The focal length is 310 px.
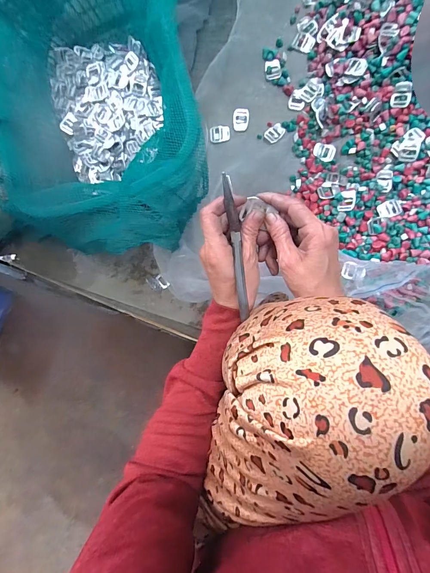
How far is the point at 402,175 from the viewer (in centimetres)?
54.8

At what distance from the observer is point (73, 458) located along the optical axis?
33.05 inches

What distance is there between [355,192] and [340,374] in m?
0.487

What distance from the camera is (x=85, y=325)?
0.830 m

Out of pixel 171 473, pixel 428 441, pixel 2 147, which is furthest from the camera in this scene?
pixel 2 147

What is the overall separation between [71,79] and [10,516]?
113.0 centimetres

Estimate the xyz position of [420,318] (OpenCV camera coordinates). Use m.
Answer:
(0.332, 0.052, 0.503)

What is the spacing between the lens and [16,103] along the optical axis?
0.560m

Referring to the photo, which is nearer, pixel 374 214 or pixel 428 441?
pixel 428 441

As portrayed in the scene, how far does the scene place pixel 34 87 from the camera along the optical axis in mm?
600

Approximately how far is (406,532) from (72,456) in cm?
86.2

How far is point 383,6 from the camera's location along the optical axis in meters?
0.516

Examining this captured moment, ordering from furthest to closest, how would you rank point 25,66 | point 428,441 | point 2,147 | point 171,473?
point 25,66 > point 2,147 > point 171,473 > point 428,441

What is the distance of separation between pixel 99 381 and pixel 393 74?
2.985 ft

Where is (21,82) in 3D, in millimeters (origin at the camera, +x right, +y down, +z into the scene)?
(-361, -382, 582)

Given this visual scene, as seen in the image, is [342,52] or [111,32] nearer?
[342,52]

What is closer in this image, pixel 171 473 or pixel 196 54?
pixel 171 473

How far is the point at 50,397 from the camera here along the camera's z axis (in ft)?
2.734

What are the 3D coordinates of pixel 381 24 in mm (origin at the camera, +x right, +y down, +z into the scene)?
(278, -438, 520)

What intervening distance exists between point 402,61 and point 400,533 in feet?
2.134

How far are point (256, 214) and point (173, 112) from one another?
261mm

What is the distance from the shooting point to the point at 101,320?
2.708 ft

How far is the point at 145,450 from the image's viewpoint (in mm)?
318
